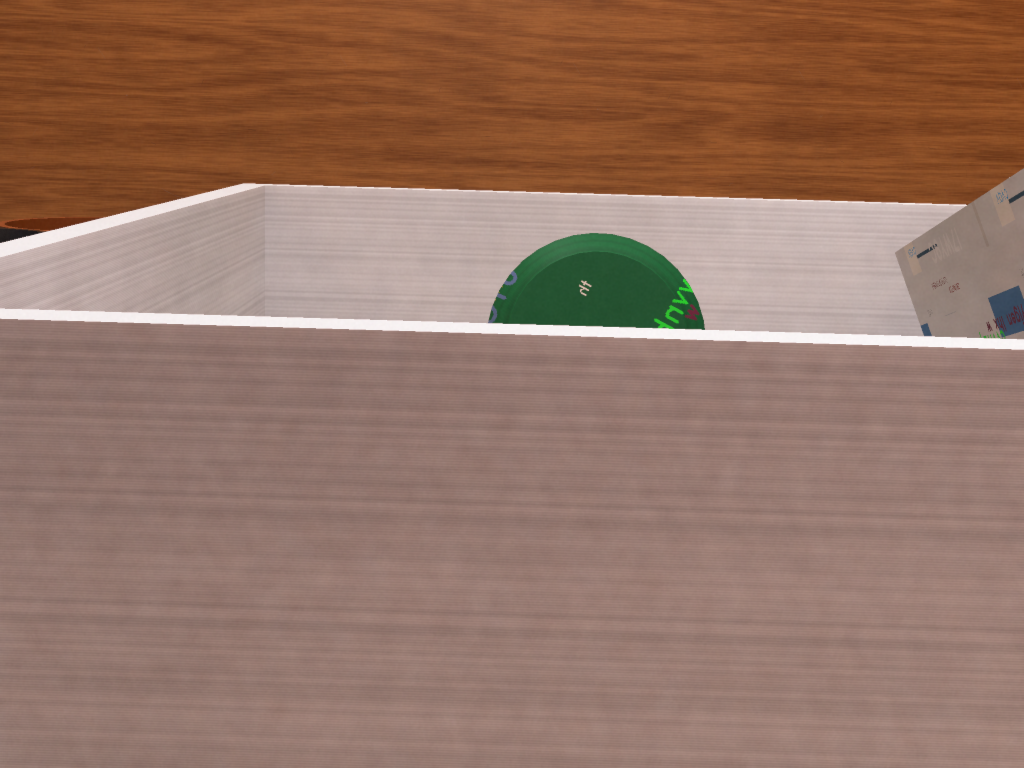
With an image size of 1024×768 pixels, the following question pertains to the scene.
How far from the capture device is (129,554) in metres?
0.22

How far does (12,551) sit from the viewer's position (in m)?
0.22

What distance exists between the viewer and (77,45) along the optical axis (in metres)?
0.92

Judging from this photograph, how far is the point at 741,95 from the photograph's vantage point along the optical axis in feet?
3.20

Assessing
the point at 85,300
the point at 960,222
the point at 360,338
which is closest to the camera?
the point at 360,338

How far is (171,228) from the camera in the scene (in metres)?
0.44

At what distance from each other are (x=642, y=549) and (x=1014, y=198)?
0.809 feet

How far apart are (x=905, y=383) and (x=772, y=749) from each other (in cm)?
6.0

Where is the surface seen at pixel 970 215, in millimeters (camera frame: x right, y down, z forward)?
(143, -53, 462)

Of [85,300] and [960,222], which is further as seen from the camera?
[960,222]

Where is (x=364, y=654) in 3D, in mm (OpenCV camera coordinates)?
(-23, 41, 226)

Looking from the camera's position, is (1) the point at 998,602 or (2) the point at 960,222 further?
(2) the point at 960,222

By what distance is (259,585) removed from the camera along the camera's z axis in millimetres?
224

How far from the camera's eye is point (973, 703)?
0.741ft

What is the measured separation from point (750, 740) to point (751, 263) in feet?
1.30

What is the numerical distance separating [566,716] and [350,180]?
76.1 cm

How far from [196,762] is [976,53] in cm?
88.4

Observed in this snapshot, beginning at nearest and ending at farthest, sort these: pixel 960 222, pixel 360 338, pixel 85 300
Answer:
1. pixel 360 338
2. pixel 85 300
3. pixel 960 222

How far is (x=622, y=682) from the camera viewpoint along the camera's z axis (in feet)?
0.74

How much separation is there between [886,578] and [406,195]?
0.41 m

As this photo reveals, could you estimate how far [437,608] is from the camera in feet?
0.73

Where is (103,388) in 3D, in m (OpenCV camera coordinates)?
(-0.060, 0.001, 0.219)
